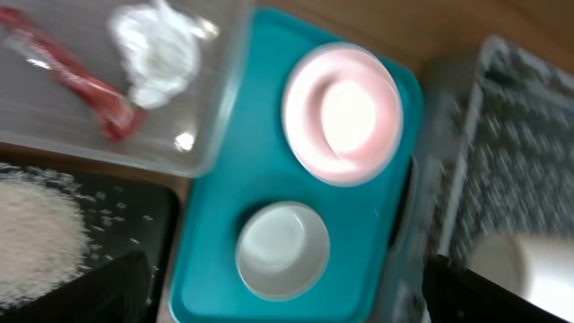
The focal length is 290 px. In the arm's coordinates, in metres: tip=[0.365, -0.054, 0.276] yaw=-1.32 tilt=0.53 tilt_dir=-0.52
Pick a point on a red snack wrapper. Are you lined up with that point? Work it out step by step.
Red snack wrapper: pixel (118, 116)
Spot straight below the gripper: (199, 171)
Error right in the picture: about -0.081 m
Error up in the picture: about 0.062 m
Picture right, in the arm's axes = (cos(yaw), sin(yaw)) = (cos(-1.32), sin(-1.32)) = (0.248, -0.969)
Picture up, in the arm's axes = (-sin(yaw), cos(yaw)) = (0.969, 0.248)
Move = error right * picture right + error up * picture up = -0.081 * (0.248, -0.969) + 0.062 * (0.969, 0.248) = (0.040, 0.094) m
New position = tip + move = (0.365, -0.054) + (0.040, 0.094) = (0.405, 0.040) m
Distance to move = sqrt(0.040^2 + 0.094^2) = 0.102 m
Lined up (within 0.02 m)? 0.102 >= 0.02, so no
